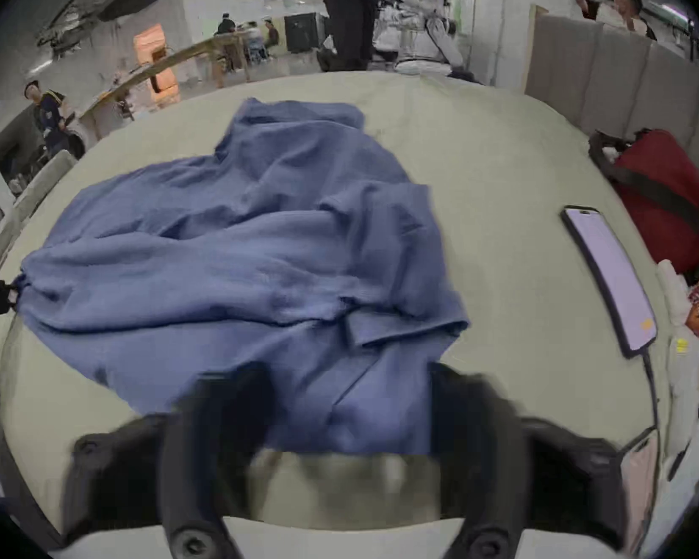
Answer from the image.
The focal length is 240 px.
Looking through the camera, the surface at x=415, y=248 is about 12.5 cm away.
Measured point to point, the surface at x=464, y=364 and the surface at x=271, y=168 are 18.5 cm apart.
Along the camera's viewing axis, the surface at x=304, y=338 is 11.2 cm out.
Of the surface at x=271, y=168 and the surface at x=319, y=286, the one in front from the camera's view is the surface at x=319, y=286.
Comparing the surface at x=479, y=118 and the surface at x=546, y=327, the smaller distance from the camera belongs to the surface at x=546, y=327.
